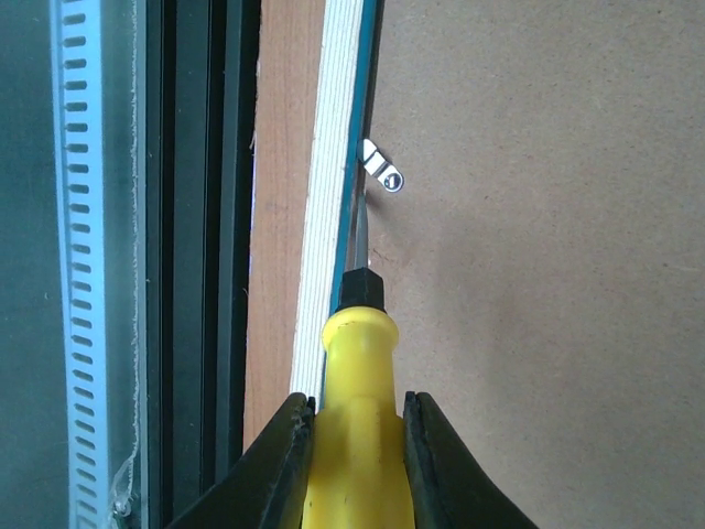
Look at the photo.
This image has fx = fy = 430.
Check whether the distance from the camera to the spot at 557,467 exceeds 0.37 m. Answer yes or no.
No.
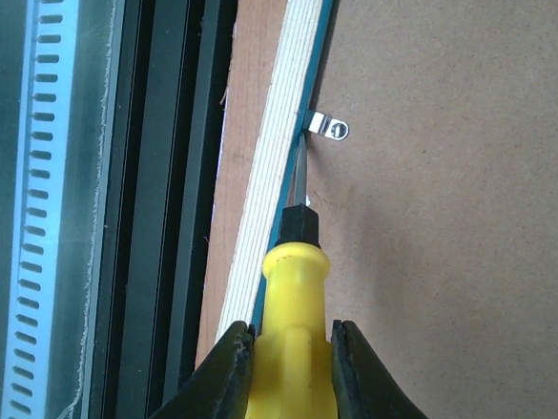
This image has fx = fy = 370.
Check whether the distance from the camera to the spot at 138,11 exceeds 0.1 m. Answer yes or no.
Yes.
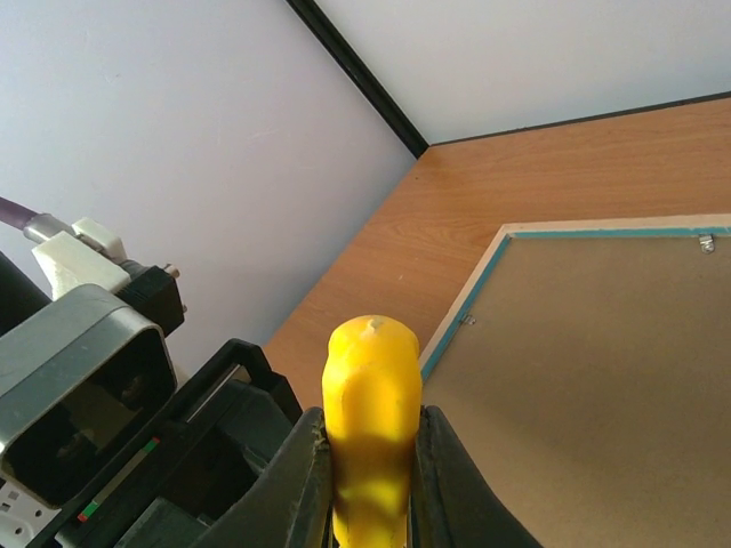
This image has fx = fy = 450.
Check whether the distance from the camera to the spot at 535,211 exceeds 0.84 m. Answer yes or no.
No.
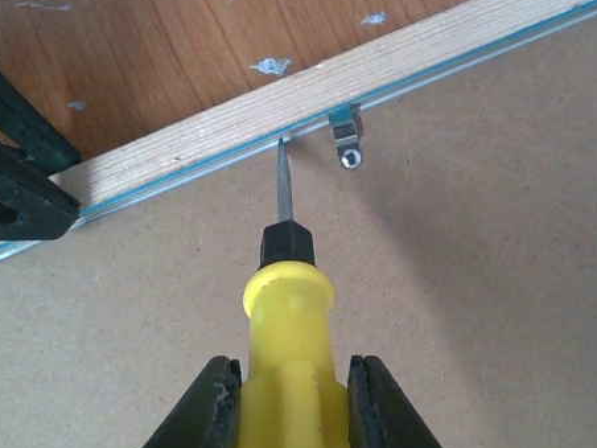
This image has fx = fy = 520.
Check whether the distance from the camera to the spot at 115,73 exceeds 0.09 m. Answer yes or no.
Yes.
